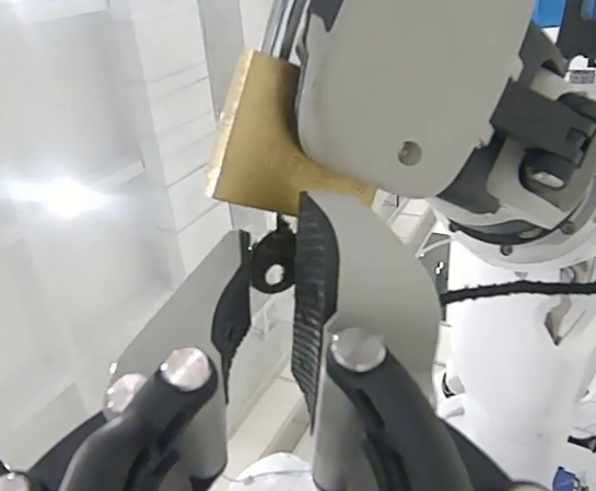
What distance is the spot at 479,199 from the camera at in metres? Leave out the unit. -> 0.14
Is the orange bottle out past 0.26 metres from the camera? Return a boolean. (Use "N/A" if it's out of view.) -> N/A
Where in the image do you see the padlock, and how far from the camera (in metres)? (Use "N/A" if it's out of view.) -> 255,140, 0.11 metres
